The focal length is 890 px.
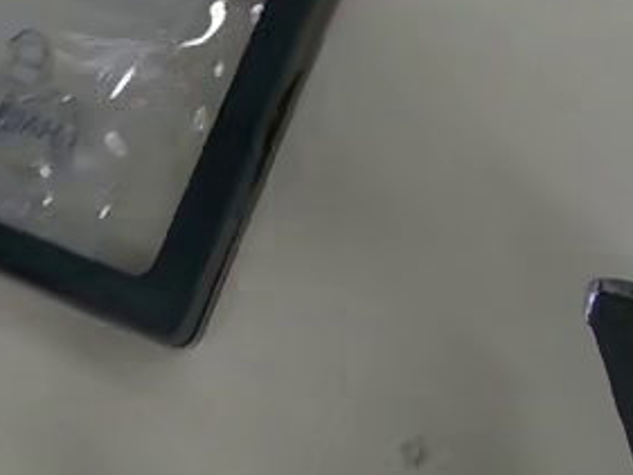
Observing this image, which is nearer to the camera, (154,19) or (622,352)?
(622,352)

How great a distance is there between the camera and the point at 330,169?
0.137 meters

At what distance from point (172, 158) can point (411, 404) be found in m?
0.050

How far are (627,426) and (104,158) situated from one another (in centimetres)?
8.1

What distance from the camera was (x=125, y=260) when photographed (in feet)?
0.421

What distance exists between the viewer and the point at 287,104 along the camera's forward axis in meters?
0.130

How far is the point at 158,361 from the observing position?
132 millimetres

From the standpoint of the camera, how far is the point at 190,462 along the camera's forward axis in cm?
12.8

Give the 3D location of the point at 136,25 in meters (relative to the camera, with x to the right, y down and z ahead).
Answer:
(-0.028, -0.033, 0.138)

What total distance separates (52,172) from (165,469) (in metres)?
0.048

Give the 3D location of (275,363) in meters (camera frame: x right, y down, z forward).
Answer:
(-0.006, 0.018, 0.131)

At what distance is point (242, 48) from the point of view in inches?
5.25

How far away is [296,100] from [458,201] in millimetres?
29

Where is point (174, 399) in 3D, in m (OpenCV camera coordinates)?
(-0.021, 0.024, 0.131)

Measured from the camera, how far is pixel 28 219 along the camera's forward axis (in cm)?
13.1

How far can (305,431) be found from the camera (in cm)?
12.9

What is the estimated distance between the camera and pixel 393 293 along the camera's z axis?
13.2 centimetres

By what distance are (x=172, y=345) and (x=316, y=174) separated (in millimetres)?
35

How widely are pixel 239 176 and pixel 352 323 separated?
28 mm
